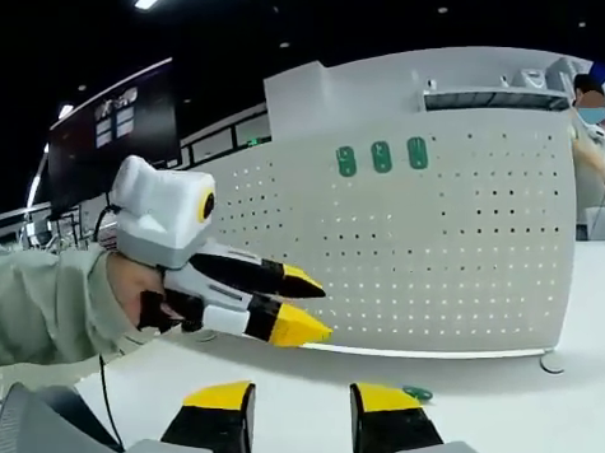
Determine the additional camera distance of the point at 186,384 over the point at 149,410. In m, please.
0.074

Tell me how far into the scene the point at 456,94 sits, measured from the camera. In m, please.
1.838

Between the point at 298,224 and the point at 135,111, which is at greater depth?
point at 135,111

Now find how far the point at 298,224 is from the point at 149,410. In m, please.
0.389

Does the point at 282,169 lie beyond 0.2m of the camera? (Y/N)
Y

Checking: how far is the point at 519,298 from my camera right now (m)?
0.288

